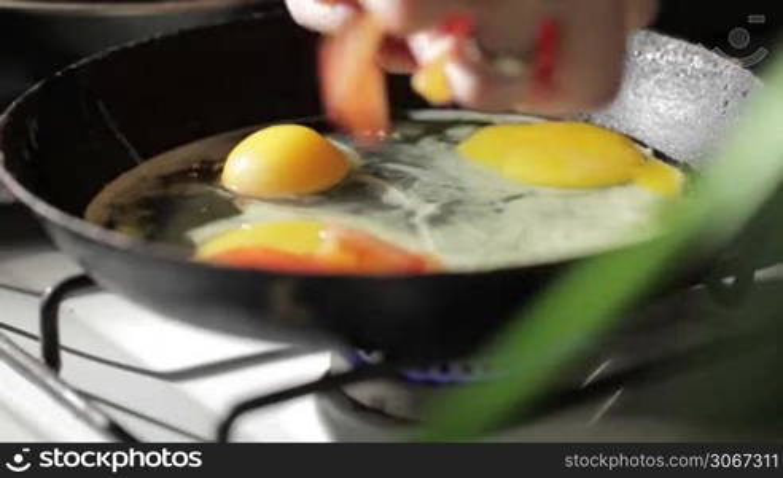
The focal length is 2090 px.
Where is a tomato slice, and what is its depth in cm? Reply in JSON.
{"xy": [333, 257], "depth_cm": 59.3}
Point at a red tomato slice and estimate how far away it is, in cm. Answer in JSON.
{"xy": [355, 80], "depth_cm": 65.7}
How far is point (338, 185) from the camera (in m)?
0.668
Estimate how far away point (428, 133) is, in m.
0.711
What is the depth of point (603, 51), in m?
0.540
